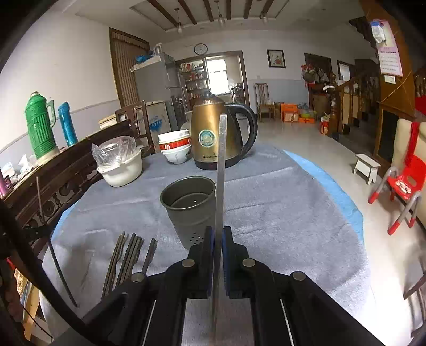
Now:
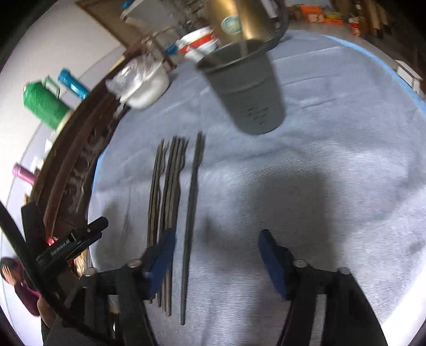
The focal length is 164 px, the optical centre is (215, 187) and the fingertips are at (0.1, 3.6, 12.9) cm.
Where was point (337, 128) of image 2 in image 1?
[258, 254]
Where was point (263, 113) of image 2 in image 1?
[200, 241]
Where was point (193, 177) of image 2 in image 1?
[143, 273]
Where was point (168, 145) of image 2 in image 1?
[127, 237]
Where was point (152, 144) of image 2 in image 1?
[115, 229]
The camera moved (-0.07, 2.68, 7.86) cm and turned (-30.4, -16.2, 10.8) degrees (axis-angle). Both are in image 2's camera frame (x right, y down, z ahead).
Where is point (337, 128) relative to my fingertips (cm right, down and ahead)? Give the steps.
Same point in image 1: (258, 254)
Lens distortion: too large to triangulate
Estimated depth: about 13.8 cm
Right of the camera: about 13.7 cm
Down from the camera: about -6.6 cm
Offset = (right, down, depth) - fingertips = (13.7, -6.6, 13.8) - (0.1, 3.6, 12.9) = (13.6, -10.2, 0.9) cm
Would closing now pinch that exact spot? no
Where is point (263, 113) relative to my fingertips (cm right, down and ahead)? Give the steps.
Same point in image 1: (200, 241)
Lens distortion: too large to triangulate
Estimated depth: about 16.2 cm
Right of the camera: about 5.3 cm
Down from the camera: about -8.2 cm
Offset = (right, down, depth) - fingertips = (5.3, -8.2, 16.2) - (0.1, 3.6, 12.9) = (5.2, -11.8, 3.3) cm
Would closing now pinch that exact spot? no
